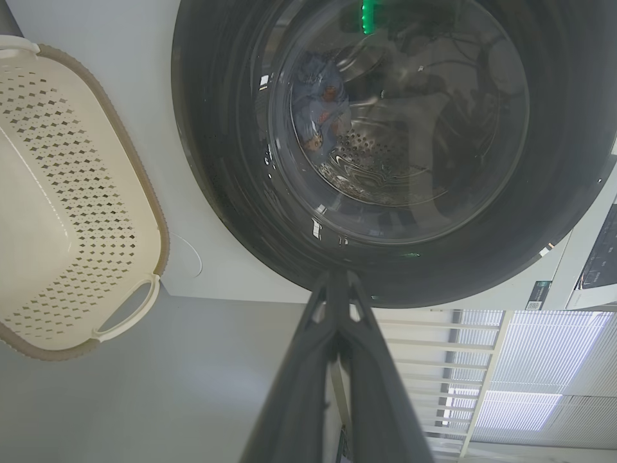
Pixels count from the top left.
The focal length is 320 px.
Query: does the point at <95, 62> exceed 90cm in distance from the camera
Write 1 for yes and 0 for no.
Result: 0
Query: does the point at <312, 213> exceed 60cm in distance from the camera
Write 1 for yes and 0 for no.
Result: 0
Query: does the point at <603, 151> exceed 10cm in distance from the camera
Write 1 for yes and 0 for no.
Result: 1
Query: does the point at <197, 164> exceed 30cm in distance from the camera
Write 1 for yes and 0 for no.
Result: 1
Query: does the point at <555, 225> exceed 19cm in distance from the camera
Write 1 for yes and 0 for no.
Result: 1
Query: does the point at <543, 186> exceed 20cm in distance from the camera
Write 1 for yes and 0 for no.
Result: 1
